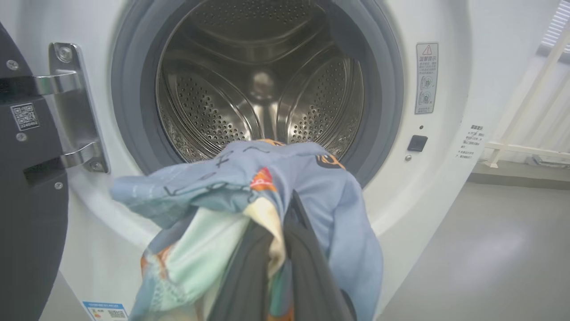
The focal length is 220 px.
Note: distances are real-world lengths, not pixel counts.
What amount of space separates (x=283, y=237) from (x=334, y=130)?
1.992 ft

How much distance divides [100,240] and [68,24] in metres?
0.26

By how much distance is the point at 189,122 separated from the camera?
598 millimetres

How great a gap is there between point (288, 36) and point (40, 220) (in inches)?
21.56

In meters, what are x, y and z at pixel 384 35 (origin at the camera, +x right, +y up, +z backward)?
(0.106, 0.147, -0.229)

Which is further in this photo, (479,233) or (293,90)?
(479,233)

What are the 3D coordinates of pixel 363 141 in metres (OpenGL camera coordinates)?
(0.111, 0.045, -0.311)

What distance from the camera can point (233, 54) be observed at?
53.1 centimetres

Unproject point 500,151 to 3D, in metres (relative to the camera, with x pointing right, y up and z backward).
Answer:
(1.426, 0.143, -1.387)

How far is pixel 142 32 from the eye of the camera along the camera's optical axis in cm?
20.2

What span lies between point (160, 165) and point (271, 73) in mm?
397

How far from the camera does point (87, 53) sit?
0.673 feet

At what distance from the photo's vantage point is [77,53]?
20.2cm

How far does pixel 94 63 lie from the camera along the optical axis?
21.1 cm

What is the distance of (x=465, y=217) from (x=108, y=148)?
1.33 meters

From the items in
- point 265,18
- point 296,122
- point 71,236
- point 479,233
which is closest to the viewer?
point 71,236

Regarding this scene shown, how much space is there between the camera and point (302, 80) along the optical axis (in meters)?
0.58

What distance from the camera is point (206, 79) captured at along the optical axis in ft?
1.81

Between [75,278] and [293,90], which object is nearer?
[75,278]

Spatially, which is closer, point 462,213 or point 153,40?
point 153,40

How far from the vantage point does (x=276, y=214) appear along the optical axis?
81mm

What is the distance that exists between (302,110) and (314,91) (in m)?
0.06

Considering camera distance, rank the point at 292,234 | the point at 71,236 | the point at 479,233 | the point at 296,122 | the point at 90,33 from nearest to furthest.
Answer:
the point at 292,234 → the point at 90,33 → the point at 71,236 → the point at 296,122 → the point at 479,233
